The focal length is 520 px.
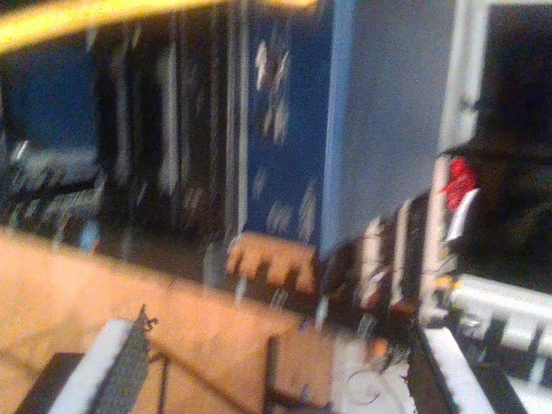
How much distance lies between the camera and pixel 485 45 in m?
0.615

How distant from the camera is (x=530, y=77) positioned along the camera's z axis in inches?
24.15

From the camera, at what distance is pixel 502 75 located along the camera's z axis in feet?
2.037

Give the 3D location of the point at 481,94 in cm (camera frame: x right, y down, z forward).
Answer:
(23.8, -13.3, 63.3)

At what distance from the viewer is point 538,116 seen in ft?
2.033

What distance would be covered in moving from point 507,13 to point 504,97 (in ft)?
0.311

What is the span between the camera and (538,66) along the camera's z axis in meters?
0.608

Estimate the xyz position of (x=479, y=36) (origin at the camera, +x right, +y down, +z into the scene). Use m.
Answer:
(0.226, -0.194, 0.610)

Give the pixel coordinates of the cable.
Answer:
(130, 15)

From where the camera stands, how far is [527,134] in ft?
2.057

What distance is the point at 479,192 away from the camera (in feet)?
2.116

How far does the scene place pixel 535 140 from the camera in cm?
62.5
